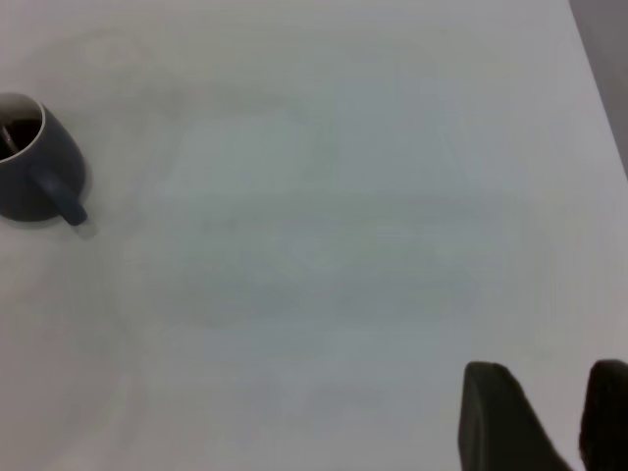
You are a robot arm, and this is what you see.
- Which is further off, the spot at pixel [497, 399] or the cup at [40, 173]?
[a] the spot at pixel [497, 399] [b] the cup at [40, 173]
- b
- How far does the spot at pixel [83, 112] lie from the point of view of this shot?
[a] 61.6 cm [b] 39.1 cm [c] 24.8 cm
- a
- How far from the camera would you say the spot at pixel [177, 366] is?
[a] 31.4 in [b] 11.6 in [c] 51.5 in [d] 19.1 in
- d
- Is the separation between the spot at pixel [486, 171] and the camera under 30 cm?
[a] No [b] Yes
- a
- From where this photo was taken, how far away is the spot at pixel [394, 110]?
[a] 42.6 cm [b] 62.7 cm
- b
